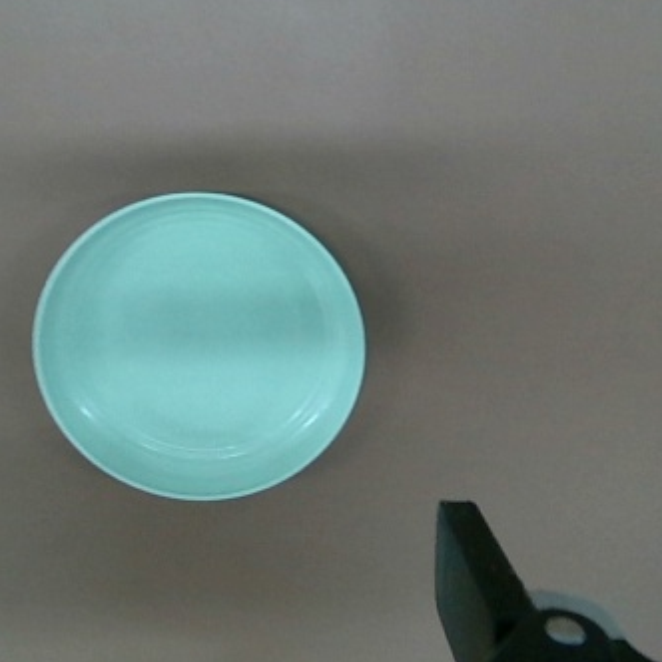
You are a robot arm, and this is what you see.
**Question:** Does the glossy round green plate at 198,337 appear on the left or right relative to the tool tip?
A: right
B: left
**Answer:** B

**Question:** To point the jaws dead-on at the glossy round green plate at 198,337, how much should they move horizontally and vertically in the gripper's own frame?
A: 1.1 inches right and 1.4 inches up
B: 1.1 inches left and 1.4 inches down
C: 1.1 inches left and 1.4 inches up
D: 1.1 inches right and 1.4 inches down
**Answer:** B

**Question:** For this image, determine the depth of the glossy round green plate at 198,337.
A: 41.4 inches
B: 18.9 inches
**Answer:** B

